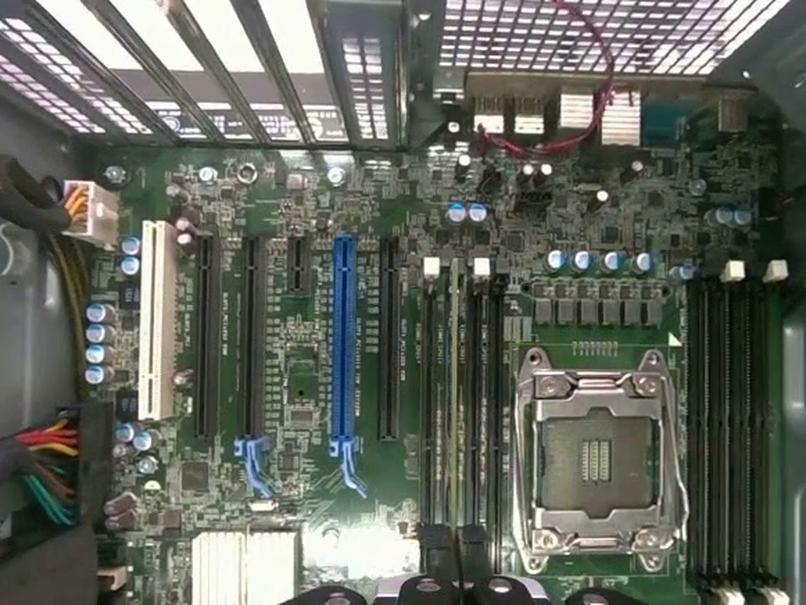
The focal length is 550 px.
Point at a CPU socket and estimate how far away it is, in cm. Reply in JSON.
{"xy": [598, 486], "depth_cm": 25.0}
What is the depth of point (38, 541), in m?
0.194
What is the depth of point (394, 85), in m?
0.192
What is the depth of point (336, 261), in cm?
24.6
